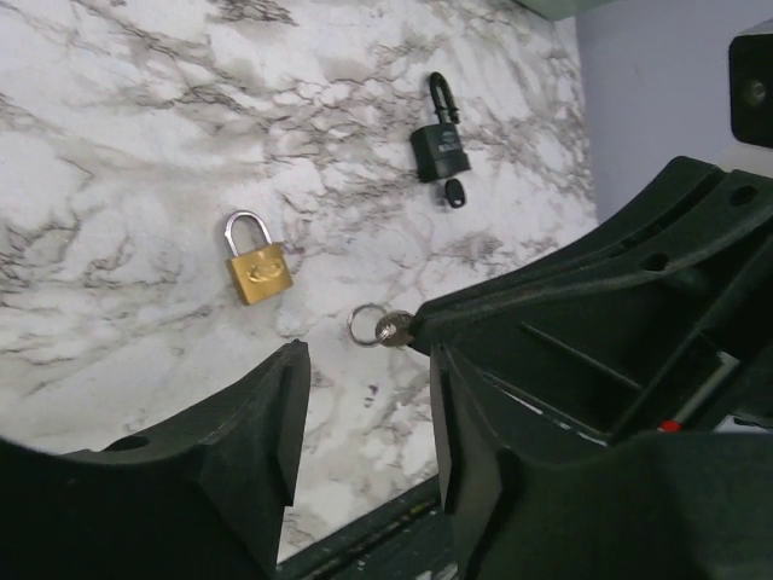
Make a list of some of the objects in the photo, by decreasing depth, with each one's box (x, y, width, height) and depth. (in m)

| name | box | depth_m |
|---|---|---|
| black padlock | [411, 72, 60, 110] | 0.425 |
| brass padlock | [225, 210, 67, 94] | 0.304 |

